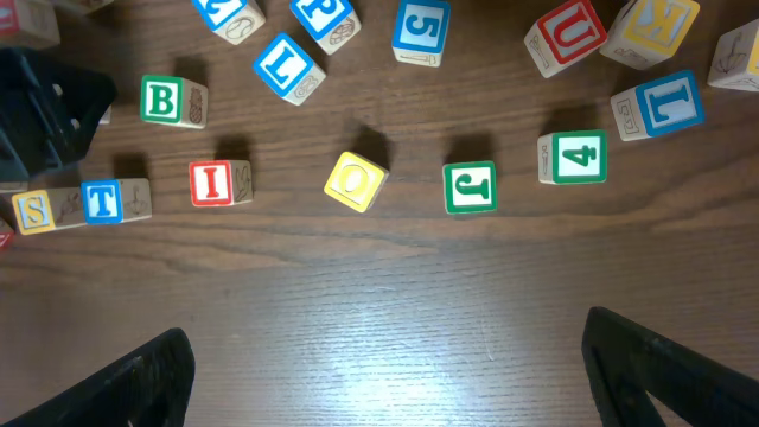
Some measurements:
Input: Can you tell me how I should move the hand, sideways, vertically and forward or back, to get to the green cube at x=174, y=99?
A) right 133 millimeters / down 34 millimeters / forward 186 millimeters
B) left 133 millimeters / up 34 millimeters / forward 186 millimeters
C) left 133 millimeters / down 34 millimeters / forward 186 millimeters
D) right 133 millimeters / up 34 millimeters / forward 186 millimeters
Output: B)
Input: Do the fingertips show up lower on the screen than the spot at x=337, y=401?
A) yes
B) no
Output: B)
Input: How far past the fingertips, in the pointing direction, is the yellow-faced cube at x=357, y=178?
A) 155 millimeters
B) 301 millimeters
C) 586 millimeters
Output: A)
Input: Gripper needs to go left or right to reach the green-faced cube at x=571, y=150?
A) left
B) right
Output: B)
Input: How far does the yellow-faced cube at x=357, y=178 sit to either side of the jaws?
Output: left 12 millimeters
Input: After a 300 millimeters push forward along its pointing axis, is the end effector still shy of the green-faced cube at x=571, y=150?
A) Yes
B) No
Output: B)
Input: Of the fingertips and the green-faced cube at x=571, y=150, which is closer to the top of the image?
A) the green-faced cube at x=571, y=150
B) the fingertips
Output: A)
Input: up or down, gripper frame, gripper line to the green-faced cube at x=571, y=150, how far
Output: up 11 millimeters
